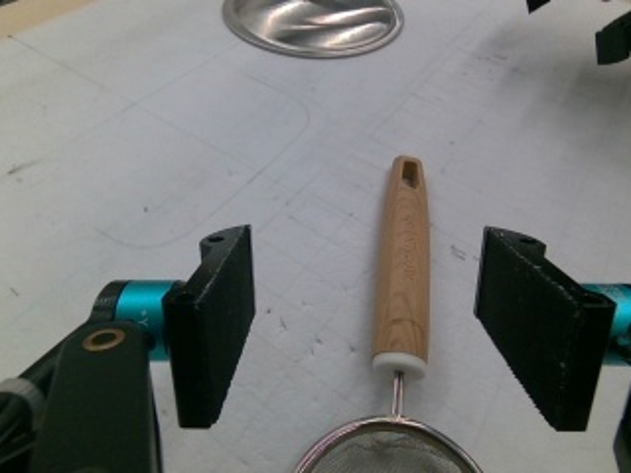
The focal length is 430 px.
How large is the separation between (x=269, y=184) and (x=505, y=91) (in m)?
0.190

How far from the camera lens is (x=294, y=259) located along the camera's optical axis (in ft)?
0.663

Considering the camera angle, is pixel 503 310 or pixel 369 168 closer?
pixel 503 310

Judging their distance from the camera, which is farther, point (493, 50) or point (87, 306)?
point (493, 50)

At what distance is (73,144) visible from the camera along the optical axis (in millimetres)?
243

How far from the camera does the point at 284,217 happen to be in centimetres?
21.7

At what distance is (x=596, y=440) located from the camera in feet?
0.515

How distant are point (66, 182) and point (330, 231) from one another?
0.140m

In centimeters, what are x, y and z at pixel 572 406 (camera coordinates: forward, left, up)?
(7.2, -4.4, -2.9)

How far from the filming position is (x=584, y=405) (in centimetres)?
7.1

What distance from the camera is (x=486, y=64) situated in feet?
1.052

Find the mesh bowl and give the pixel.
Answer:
(387, 448)

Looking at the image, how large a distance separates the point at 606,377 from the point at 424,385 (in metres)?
0.078

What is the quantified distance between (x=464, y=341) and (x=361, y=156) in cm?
12.0

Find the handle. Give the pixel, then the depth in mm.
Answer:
(405,267), 179 mm

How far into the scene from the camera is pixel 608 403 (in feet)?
0.546

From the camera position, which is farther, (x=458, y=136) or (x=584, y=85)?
(x=584, y=85)

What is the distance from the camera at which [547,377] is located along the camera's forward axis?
75 millimetres

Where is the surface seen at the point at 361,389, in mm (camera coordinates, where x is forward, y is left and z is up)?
(165, -18, -59)
